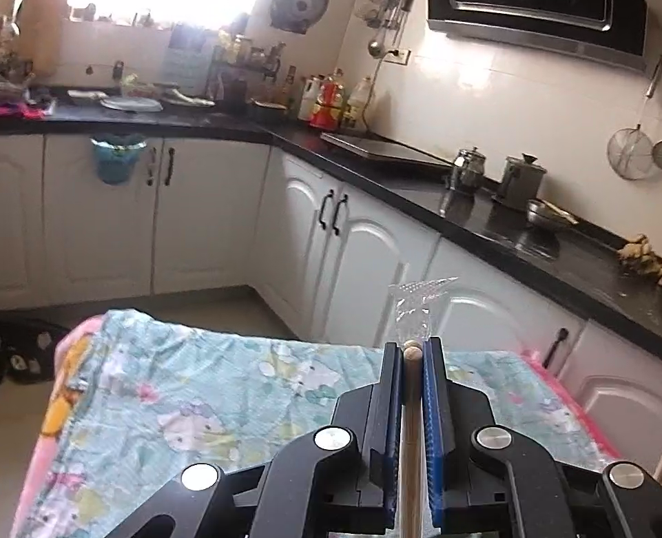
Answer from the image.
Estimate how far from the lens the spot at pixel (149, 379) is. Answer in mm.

507 mm

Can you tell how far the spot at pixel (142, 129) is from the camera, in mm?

1203 mm

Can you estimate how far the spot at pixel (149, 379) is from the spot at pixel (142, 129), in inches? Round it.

38 in

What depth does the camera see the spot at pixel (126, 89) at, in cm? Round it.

142 cm

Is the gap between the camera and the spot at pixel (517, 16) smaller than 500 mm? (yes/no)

no

